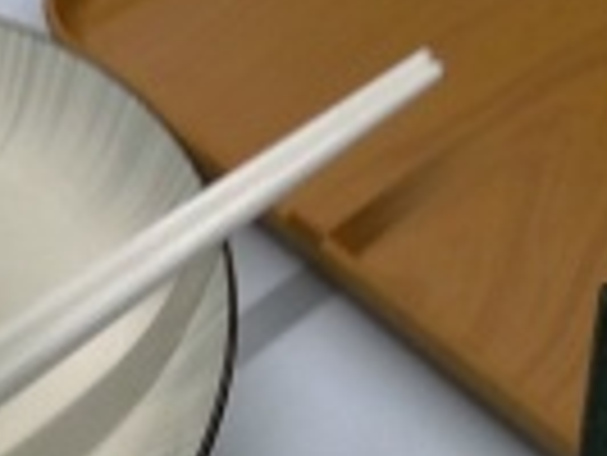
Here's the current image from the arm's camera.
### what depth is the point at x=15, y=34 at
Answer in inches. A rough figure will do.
9 inches

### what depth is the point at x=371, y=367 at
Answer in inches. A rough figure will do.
8 inches

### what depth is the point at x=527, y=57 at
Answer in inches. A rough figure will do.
11 inches

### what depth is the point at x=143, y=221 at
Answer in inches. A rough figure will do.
8 inches

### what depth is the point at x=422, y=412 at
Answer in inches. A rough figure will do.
8 inches

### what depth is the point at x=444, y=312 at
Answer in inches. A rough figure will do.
8 inches

